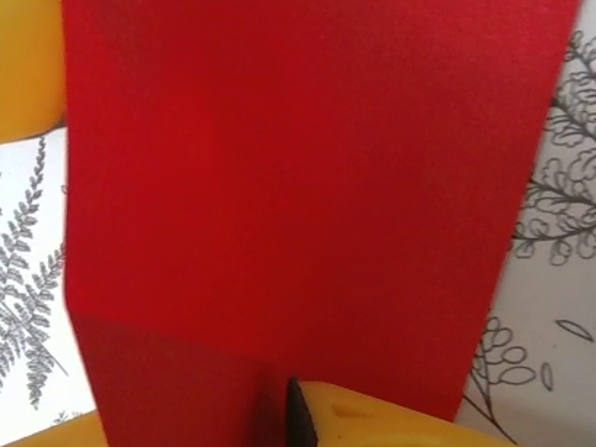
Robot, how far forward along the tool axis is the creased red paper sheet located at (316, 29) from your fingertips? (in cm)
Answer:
About 2.2 cm
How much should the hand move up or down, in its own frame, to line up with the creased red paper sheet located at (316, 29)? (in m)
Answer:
0.057 m up
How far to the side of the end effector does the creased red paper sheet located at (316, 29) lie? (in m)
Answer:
0.012 m to the right
